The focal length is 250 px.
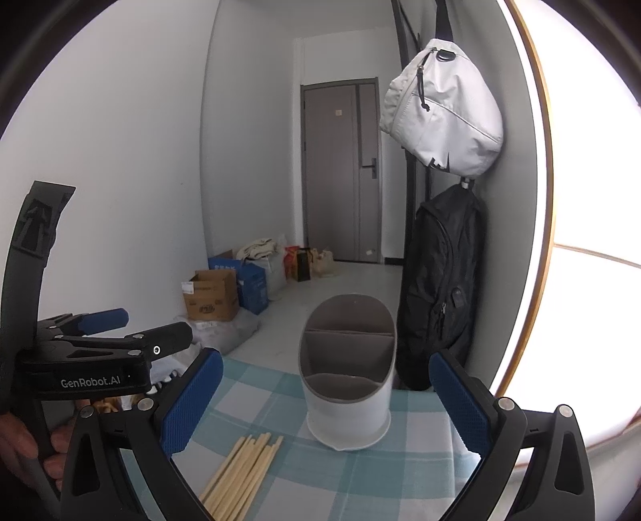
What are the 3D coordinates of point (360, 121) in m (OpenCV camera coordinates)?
(0.338, -1.594, 2.134)

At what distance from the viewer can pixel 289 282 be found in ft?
6.656

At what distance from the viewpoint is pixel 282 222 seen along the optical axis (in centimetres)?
234.8

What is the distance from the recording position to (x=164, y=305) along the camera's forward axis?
41.89 inches

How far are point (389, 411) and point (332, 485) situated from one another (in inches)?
5.12

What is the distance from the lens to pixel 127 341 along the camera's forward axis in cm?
9.5

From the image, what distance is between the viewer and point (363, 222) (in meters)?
2.490

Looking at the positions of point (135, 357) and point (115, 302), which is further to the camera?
point (115, 302)

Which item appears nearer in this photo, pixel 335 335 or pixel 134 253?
pixel 335 335

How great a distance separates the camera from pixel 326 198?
2.525m

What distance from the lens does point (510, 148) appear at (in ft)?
0.854

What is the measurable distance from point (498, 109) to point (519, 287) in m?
0.284

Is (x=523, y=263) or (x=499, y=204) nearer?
(x=523, y=263)

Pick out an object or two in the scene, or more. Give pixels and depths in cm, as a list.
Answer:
- cloth [257,385]: 37.9 cm
- holder [347,385]: 25.0 cm
- chopsticks [240,469]: 22.1 cm

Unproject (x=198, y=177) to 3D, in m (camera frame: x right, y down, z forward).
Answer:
(-0.744, -0.583, 1.208)

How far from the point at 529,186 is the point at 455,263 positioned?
0.203m

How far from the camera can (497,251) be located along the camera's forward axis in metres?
0.354

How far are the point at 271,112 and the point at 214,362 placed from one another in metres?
2.375
